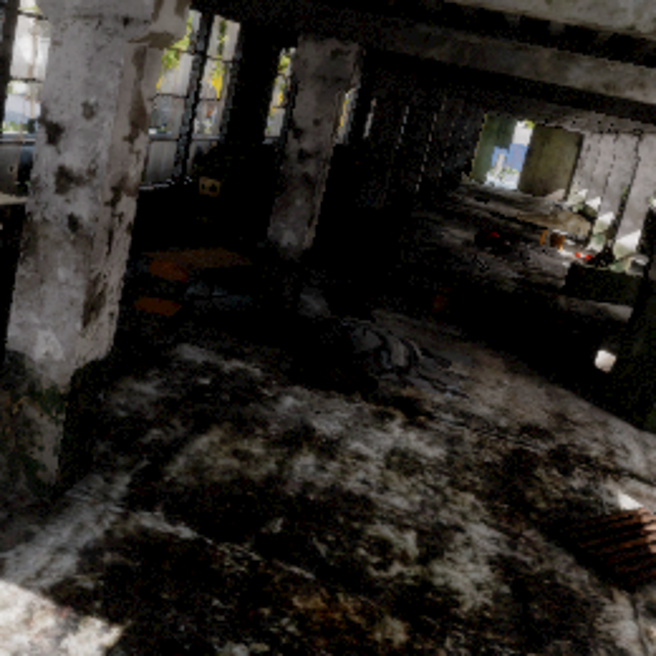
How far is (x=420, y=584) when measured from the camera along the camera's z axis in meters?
6.05

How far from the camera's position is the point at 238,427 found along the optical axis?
308 inches

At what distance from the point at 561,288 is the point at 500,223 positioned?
10373 mm

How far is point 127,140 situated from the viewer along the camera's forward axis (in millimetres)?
5348

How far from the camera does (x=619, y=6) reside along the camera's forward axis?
14.3 feet

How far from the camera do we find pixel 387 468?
25.4 ft

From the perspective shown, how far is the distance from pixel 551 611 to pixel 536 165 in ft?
137

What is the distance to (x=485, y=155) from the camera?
46.1 m

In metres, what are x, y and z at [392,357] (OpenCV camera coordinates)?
(0.80, 0.32, 10.48)

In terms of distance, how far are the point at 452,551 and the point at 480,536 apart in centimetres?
44

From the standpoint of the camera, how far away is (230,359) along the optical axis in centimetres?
952

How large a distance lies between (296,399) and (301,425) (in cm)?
64

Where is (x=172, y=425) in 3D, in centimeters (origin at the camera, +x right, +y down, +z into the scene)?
(-145, 87, 754)

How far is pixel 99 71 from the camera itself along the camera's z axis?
5.04 metres

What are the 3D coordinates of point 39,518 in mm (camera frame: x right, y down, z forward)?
(-2024, 1301, 5676)

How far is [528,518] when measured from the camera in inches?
293

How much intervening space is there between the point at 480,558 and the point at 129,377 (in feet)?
12.9
